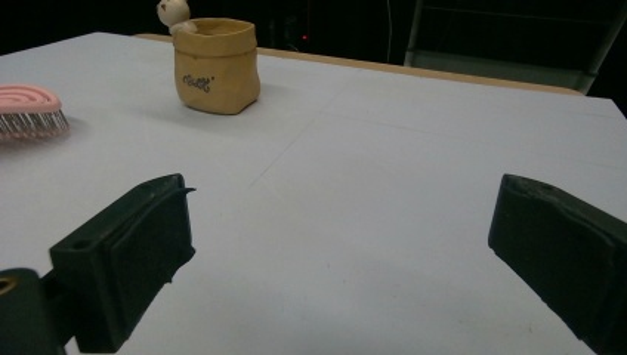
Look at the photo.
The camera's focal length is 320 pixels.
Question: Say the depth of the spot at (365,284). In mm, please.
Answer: ~166 mm.

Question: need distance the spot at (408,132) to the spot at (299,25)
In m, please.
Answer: ~1.914 m.

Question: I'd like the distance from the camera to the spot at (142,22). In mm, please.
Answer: ~1451 mm.

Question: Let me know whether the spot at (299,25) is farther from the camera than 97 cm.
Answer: Yes.

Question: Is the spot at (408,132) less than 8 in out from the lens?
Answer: No.

